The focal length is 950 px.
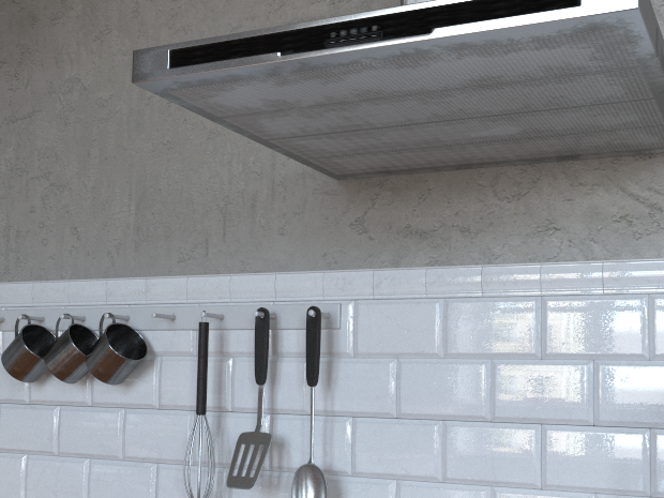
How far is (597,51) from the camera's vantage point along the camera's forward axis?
48.7 inches

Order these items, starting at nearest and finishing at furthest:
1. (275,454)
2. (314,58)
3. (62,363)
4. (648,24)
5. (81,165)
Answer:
(648,24) → (314,58) → (275,454) → (62,363) → (81,165)

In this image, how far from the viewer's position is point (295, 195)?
208 cm

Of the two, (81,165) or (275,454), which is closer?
(275,454)

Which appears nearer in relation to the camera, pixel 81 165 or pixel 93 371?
pixel 93 371

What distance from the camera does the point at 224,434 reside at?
6.64 feet

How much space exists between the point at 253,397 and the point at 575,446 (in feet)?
2.23

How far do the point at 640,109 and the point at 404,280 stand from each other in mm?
596

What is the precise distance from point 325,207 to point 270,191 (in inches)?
5.6

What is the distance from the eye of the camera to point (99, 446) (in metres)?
2.16

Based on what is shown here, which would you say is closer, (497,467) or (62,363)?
(497,467)

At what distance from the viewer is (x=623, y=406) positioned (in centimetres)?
169

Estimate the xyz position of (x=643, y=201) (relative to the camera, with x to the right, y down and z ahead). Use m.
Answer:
(0.57, -0.09, 1.76)

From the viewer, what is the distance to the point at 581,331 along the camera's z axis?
1736mm

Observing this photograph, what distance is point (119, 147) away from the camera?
2.31 m

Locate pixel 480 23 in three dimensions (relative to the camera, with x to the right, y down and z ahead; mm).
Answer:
(181, -276, 1180)

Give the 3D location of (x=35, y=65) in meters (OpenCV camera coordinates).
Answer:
(-0.76, -0.47, 2.46)

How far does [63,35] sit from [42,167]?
13.4 inches

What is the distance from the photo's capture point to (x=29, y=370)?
7.13 ft

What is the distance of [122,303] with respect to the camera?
2189 mm

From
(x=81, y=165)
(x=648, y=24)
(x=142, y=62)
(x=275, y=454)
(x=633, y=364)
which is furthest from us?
(x=81, y=165)

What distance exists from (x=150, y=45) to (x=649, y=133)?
123 centimetres

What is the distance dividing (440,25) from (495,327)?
2.49 feet
